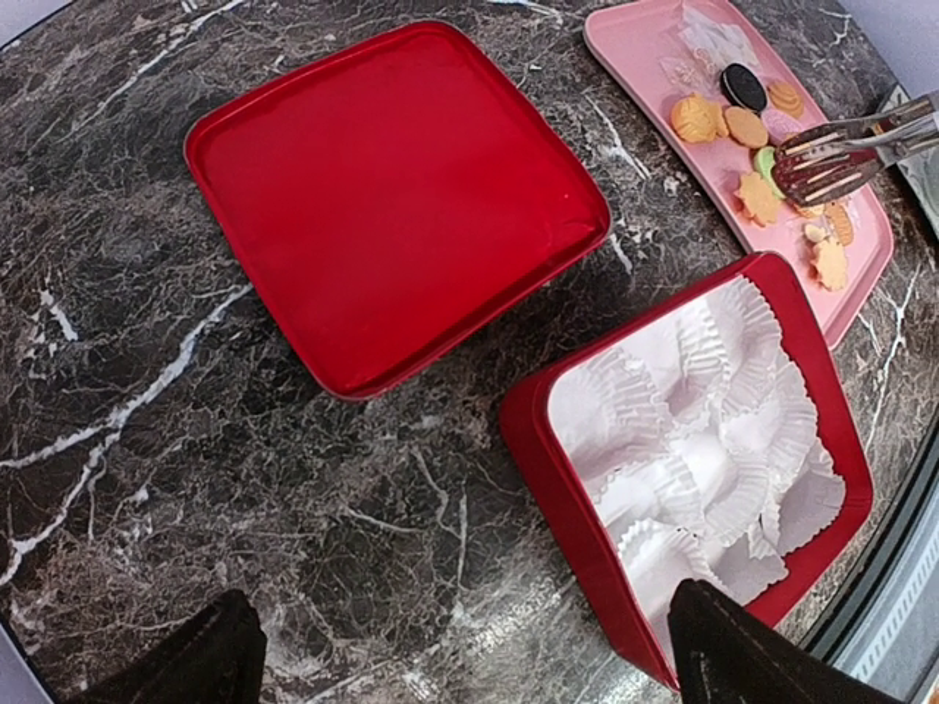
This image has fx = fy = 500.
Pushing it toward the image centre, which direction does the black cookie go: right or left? left
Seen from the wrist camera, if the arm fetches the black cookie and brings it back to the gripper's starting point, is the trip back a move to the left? yes
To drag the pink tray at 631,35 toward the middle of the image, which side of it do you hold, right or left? left
